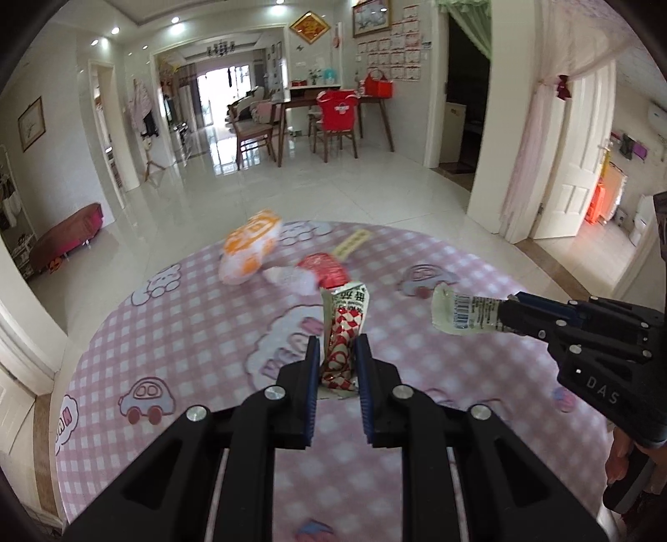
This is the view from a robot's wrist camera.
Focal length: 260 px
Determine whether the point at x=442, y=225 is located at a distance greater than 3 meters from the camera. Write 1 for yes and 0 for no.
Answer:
0
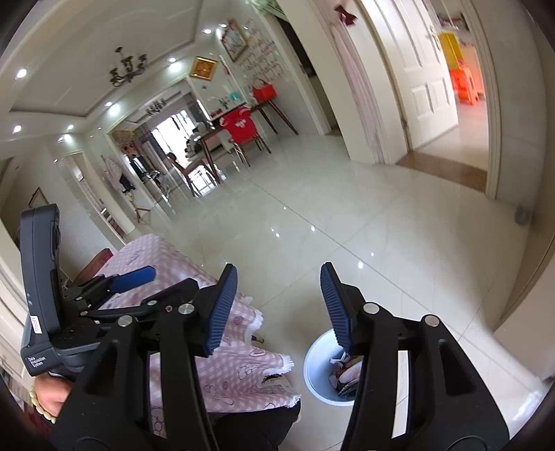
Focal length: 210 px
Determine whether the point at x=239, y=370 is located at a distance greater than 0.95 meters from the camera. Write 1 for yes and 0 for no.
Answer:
0
